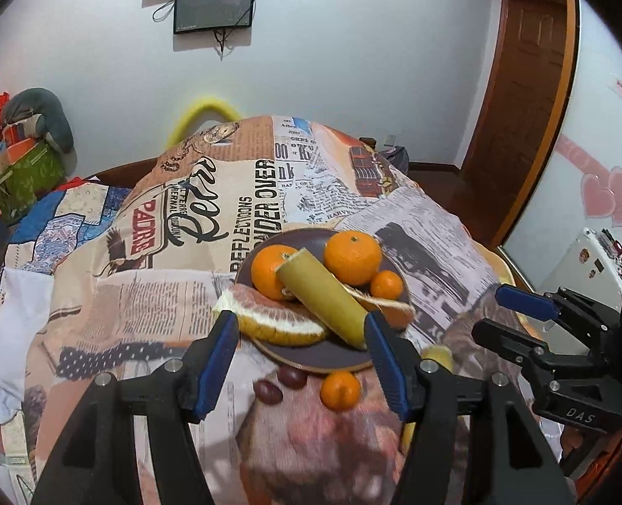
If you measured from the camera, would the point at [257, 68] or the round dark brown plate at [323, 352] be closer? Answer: The round dark brown plate at [323, 352].
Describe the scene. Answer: A dark round plate of fruit sits on a surface covered with a newspaper-print cloth, with more small fruit beside it. Black gripper jaws with blue pads reach in from the bottom, and another black gripper is at the right. Behind are a pale wall and a brown door.
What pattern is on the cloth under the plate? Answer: It has a newspaper-style print with text and pictures.
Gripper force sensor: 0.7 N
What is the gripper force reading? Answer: The gripper force reads 0.7 N.
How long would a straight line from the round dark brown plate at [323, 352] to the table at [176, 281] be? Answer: ~17.5 cm.
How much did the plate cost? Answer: Can't tell from a photo.
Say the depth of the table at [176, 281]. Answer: ~25.9 cm.
